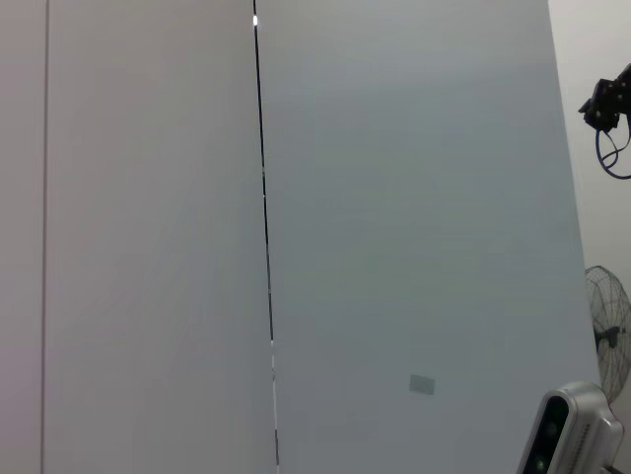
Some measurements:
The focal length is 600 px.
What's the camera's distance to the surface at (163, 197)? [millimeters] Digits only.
617

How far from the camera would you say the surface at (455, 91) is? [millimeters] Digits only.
788

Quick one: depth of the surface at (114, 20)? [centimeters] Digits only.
57.1

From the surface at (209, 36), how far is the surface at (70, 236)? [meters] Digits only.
0.376

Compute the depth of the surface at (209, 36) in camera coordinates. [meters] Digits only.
0.756

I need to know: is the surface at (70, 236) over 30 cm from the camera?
yep

